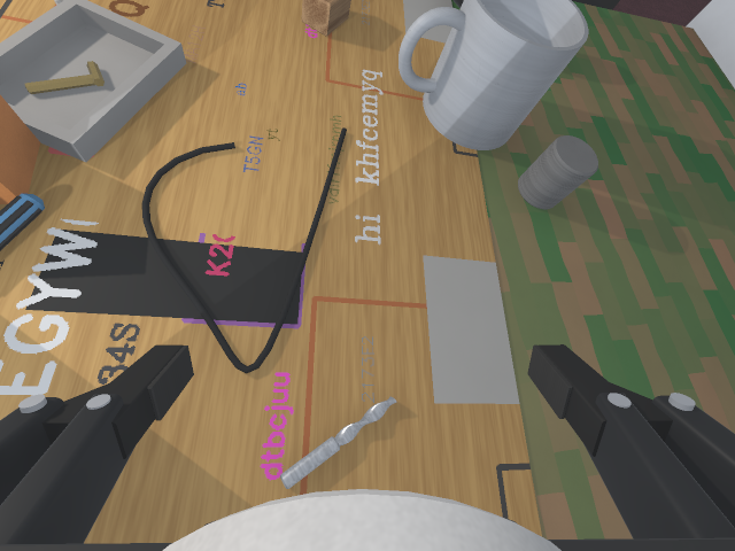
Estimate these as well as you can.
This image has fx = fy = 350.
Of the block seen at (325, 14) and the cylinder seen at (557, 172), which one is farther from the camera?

the block

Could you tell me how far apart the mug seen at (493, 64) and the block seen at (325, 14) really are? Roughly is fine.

156 mm

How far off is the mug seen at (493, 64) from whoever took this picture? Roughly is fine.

234 mm

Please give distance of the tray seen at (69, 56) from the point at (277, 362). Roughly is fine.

255 mm

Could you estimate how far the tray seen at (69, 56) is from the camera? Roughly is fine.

239 mm

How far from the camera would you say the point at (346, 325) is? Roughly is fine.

211 mm

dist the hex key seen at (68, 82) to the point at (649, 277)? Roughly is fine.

445 mm

